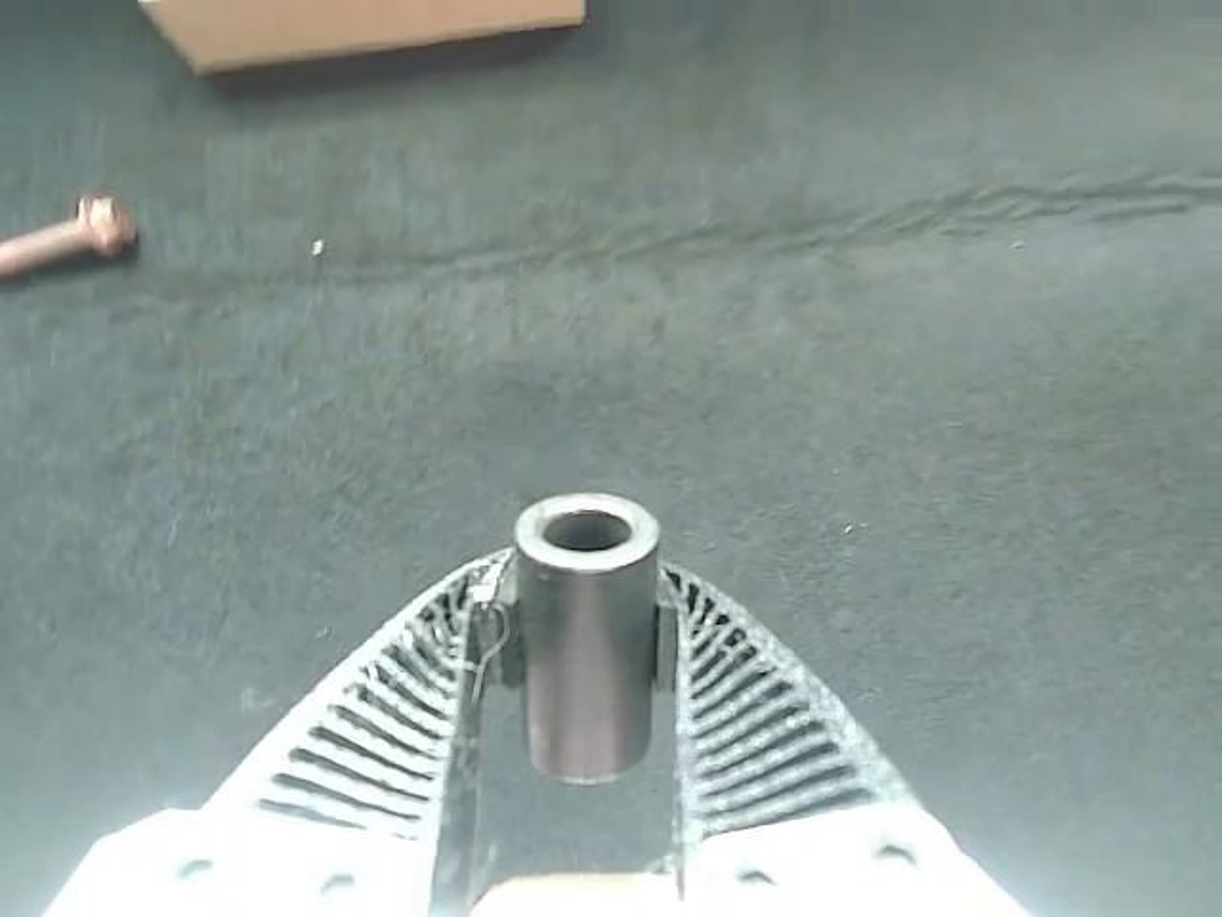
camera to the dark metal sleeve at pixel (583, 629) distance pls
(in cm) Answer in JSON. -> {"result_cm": 11.8}
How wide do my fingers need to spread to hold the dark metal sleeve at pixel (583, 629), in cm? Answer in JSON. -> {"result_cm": 2.0}
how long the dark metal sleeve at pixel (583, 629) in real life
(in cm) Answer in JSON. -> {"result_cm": 4.3}
